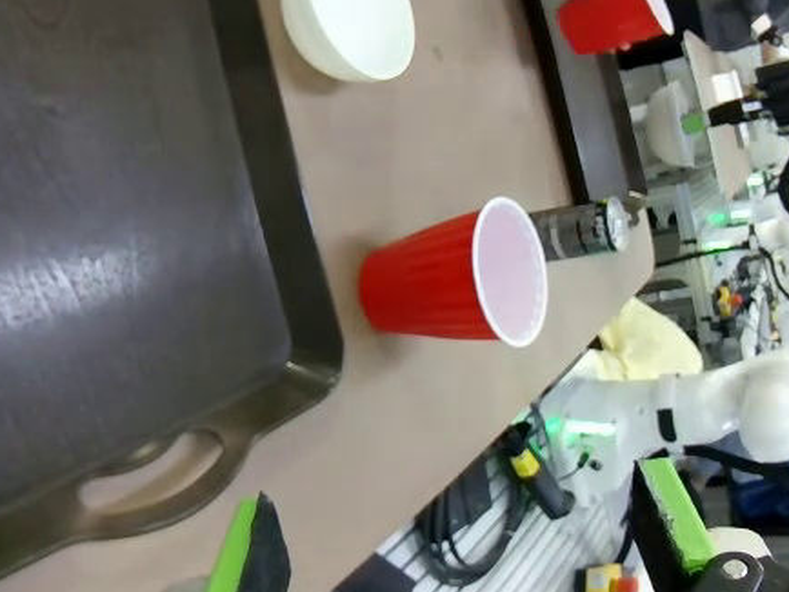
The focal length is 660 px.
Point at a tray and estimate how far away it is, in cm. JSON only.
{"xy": [88, 284], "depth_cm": 28.5}
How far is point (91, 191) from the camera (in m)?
0.294
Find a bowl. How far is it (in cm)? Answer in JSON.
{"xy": [346, 0], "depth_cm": 41.7}
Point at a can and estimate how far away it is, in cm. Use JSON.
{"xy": [584, 229], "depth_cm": 58.8}
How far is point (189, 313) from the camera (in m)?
0.333
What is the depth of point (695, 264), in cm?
247.0
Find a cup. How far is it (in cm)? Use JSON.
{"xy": [462, 278], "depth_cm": 39.2}
